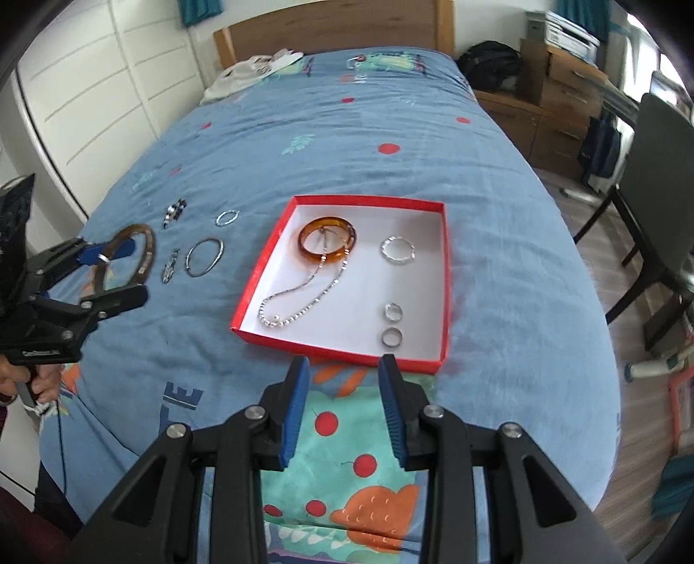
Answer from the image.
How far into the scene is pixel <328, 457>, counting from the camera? 8.0 in.
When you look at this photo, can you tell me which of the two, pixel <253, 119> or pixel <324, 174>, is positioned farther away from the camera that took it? Pixel <253, 119>.
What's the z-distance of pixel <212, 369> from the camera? 10.4 in.
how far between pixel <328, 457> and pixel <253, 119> 35.3 in.
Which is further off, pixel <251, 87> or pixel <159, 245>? Pixel <251, 87>.
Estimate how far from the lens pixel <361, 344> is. 10.2 in.
